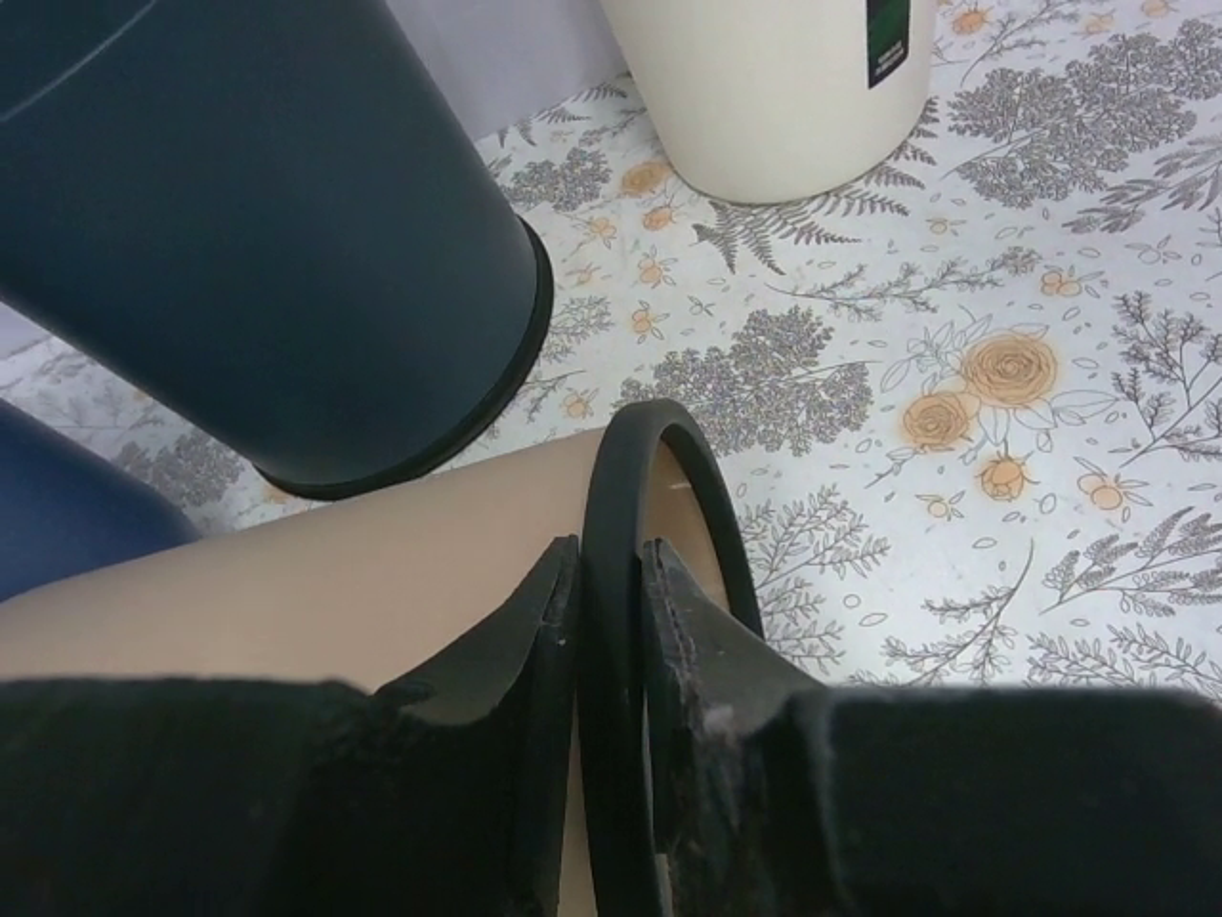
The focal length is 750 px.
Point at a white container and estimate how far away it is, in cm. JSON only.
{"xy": [766, 106], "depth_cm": 37.2}
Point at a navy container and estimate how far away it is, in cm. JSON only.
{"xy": [252, 211], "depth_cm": 28.3}
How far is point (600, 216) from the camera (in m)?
0.474
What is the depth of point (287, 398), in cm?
35.5
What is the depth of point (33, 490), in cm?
31.0
